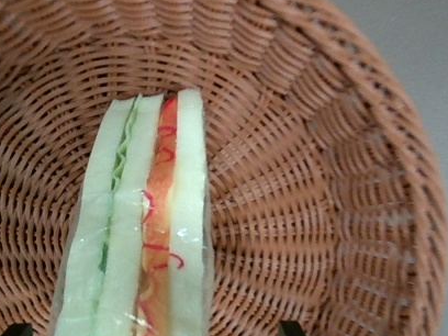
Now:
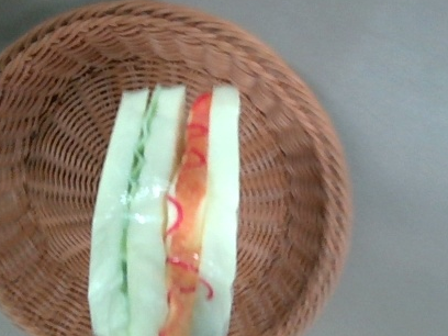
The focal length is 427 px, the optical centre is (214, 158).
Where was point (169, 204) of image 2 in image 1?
moved
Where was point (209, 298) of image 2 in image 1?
moved
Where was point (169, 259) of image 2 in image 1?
moved
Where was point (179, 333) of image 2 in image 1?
moved
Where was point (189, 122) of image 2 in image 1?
moved
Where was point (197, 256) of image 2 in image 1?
moved
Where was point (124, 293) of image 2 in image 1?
moved
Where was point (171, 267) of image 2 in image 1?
moved
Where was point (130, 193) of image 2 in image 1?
moved
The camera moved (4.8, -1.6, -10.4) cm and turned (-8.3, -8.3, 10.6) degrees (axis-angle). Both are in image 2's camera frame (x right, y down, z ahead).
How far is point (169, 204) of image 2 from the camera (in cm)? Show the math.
Match in image 1: it moved, so can't triangulate
Depth by eye ≈ 11.8 cm
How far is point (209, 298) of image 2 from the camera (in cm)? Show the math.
Match in image 1: it moved, so can't triangulate
Depth by eye ≈ 11.4 cm
